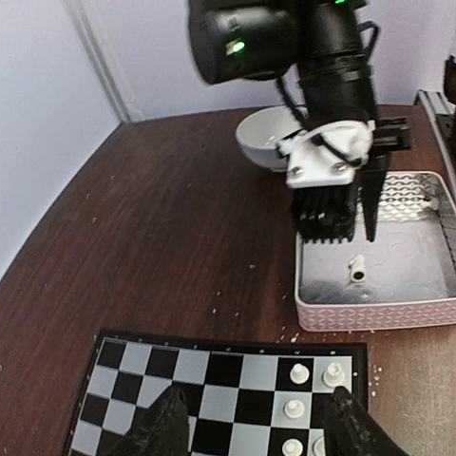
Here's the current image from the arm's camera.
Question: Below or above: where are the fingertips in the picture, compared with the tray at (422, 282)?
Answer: Below

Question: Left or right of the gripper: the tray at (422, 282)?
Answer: Right

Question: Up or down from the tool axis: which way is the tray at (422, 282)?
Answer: Down

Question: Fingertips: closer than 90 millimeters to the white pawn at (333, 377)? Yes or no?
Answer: No

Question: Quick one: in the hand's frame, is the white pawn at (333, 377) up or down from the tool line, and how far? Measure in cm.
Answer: Down by 12 centimeters

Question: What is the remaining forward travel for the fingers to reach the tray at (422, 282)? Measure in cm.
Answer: 19 centimeters

